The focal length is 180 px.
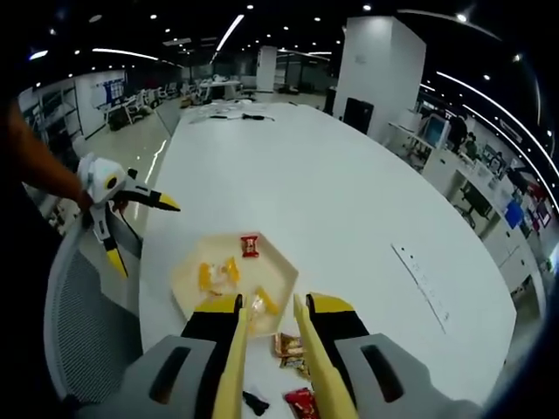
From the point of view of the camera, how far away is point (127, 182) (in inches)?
10.54

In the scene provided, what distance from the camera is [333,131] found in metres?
1.03

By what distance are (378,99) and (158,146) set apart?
3.71 metres

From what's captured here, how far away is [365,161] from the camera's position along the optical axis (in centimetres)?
74.6

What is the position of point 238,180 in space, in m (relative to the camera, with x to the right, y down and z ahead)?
(-0.116, -0.097, 0.541)

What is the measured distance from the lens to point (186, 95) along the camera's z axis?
14.569ft

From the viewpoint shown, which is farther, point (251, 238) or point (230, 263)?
point (251, 238)

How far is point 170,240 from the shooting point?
36.0 cm

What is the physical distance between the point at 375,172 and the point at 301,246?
1.733ft

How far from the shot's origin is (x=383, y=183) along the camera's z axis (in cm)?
62.4

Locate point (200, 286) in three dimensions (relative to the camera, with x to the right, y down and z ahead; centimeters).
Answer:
(-13.4, 13.1, 28.8)

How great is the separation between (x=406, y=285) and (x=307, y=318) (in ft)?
1.27

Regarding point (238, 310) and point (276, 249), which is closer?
point (238, 310)

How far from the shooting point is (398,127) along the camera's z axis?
184.2cm

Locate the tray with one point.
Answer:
(187, 283)

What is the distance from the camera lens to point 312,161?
674 millimetres

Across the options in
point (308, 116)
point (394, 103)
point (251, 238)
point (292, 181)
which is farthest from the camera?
point (394, 103)

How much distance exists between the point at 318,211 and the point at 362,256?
0.536 feet
